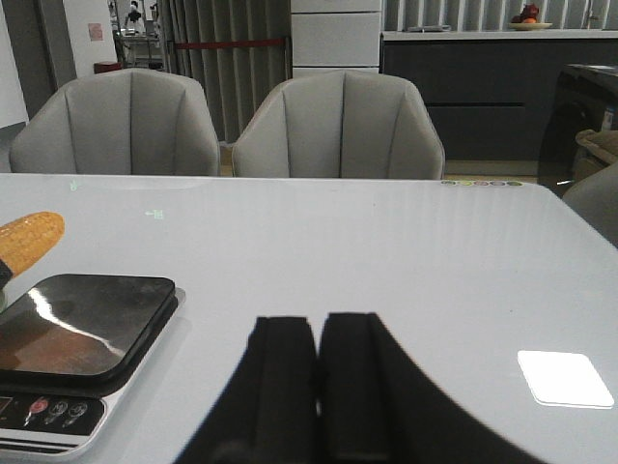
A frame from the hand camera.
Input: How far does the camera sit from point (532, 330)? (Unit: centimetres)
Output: 44.1 cm
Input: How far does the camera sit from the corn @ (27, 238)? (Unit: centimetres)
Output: 35.9 cm
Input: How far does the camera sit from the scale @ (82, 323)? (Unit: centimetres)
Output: 39.7 cm
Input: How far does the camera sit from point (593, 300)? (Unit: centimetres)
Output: 48.5 cm
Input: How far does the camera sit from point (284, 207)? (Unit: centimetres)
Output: 74.8 cm
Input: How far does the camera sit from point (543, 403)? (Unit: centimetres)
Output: 35.8 cm
